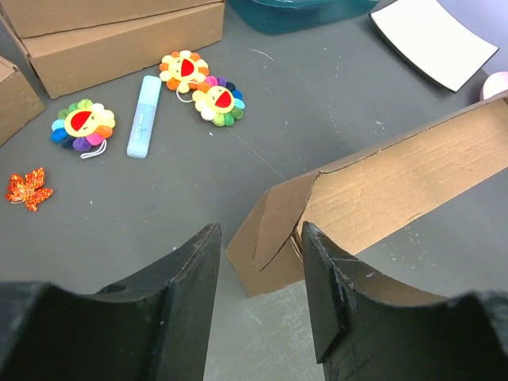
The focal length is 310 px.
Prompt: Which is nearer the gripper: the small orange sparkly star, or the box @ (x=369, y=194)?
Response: box

